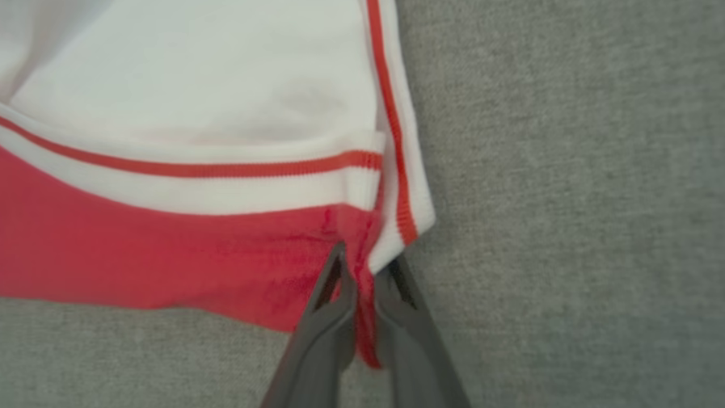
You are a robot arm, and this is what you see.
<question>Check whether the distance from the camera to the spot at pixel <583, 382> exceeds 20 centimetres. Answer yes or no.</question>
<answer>no</answer>
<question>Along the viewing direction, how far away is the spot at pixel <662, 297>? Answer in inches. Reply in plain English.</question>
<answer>From the viewpoint of this photo, the spot at pixel <662, 297> is 3.1 inches away.</answer>
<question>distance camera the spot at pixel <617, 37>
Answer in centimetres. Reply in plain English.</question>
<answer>The spot at pixel <617, 37> has a depth from the camera of 8.7 centimetres.</answer>
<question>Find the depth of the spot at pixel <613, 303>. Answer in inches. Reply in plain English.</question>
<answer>The distance from the camera to the spot at pixel <613, 303> is 3.2 inches.</answer>
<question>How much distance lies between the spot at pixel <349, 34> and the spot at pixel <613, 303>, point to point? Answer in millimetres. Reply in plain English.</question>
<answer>The distance of the spot at pixel <349, 34> from the spot at pixel <613, 303> is about 86 millimetres.</answer>
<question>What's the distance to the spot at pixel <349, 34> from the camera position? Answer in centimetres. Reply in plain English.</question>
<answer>The camera sees the spot at pixel <349, 34> at a depth of 10.2 centimetres.</answer>
